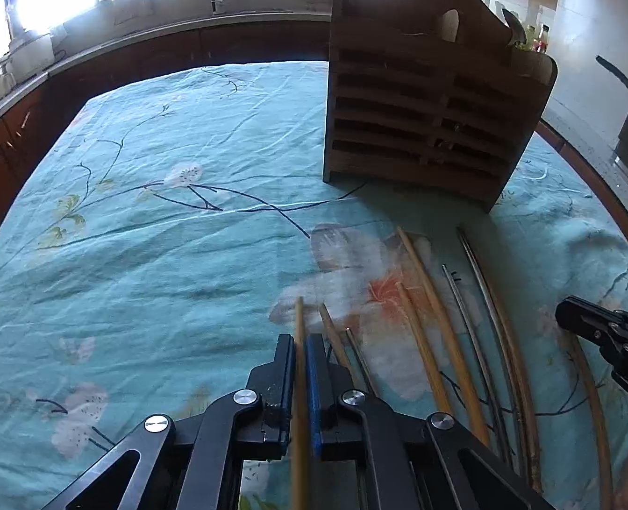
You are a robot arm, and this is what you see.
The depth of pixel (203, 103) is 0.287 meters.
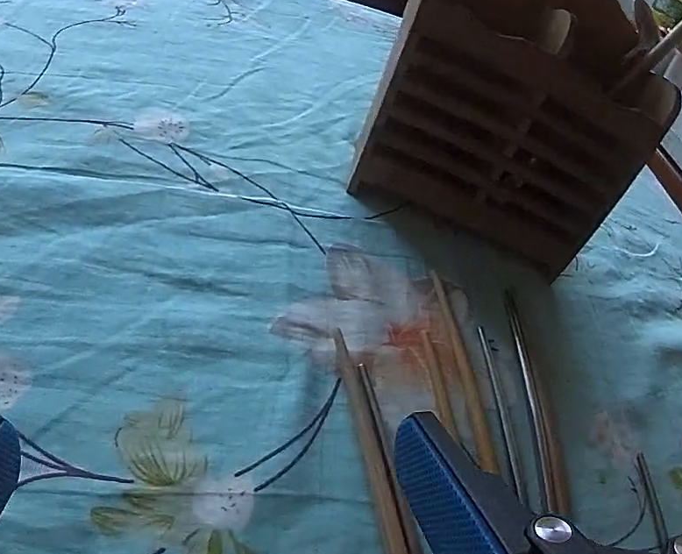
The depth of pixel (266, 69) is 0.358 meters.
